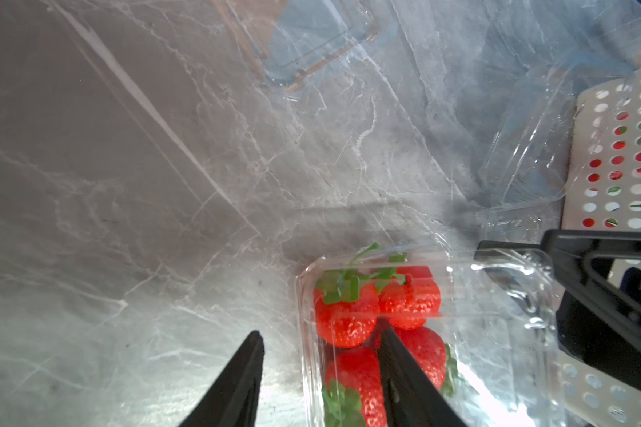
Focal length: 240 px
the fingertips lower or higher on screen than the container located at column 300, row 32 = lower
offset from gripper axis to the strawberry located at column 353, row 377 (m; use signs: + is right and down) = 0.015, 0.047
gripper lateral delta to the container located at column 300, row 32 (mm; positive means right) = -16
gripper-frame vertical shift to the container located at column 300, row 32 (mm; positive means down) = -110
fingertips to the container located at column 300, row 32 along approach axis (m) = 0.124
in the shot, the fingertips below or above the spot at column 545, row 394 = above
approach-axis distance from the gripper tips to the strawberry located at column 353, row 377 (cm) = 1.5
